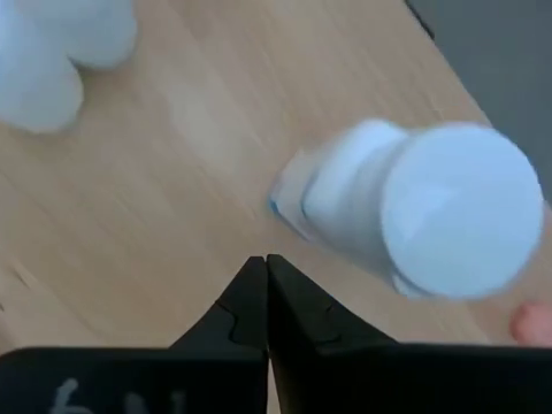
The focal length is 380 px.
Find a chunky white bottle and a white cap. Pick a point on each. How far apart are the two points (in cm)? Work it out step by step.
Chunky white bottle: at (89, 27), depth ~ 11.6 cm
White cap: at (461, 194), depth ~ 7.8 cm
Gap across the image ~ 10.7 cm
Depth gap = 11.6 - 7.8 = 3.8 cm
Distance = sqrt(gap across the image**2 + depth gap**2) = sqrt(10.7**2 + 3.8**2) = 11.4 cm
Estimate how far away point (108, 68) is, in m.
0.151
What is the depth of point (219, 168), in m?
0.158
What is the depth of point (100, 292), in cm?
15.6
